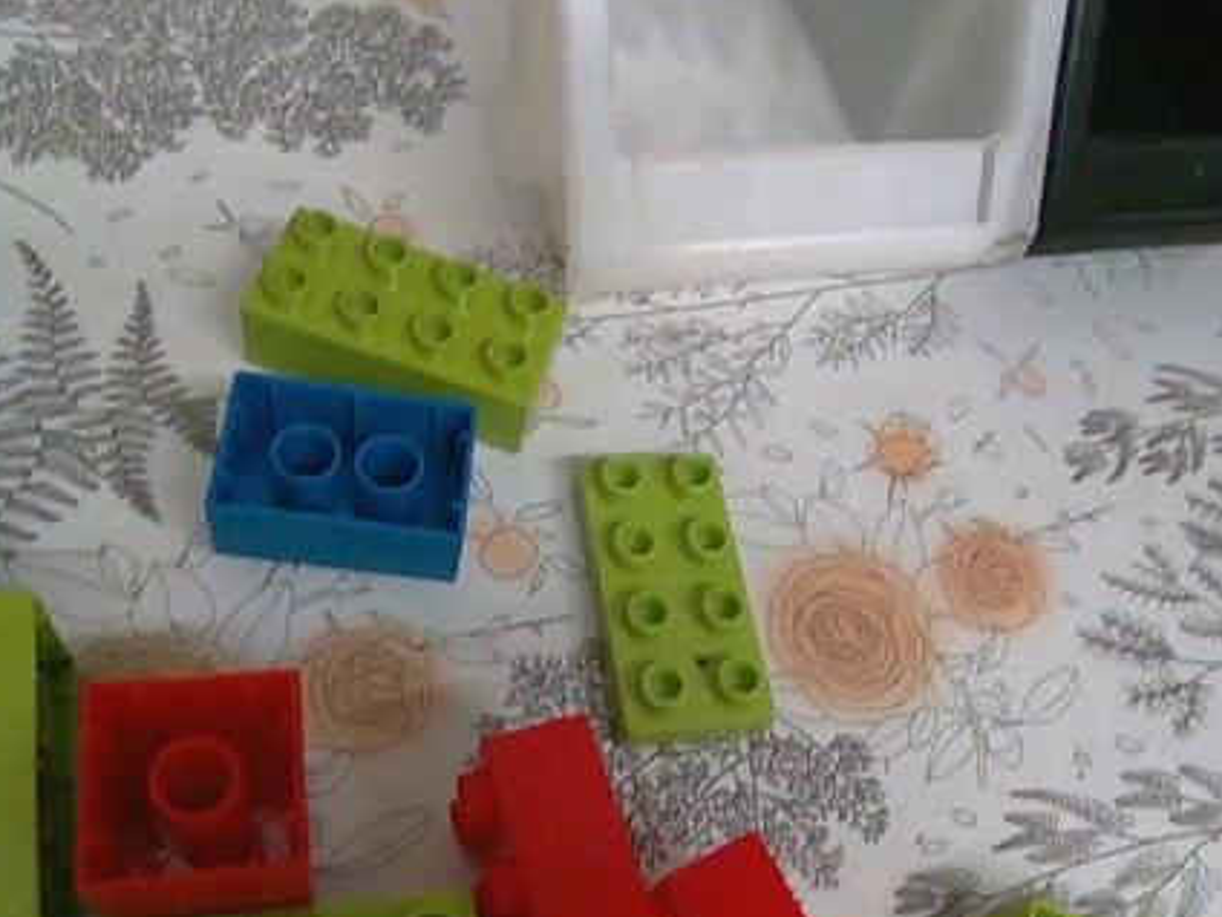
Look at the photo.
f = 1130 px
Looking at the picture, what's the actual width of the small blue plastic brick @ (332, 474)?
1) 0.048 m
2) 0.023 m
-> 1) 0.048 m
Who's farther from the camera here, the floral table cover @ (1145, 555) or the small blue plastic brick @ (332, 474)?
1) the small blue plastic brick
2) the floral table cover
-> 2) the floral table cover
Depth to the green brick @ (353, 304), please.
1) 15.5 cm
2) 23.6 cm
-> 2) 23.6 cm
